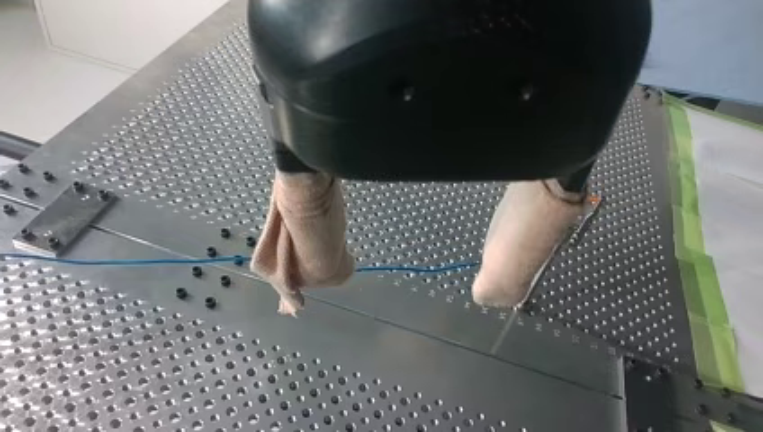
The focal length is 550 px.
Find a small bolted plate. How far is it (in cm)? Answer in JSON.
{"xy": [49, 234], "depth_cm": 55.3}
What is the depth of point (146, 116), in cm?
72.3
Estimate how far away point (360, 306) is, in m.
0.566
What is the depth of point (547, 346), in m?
0.571
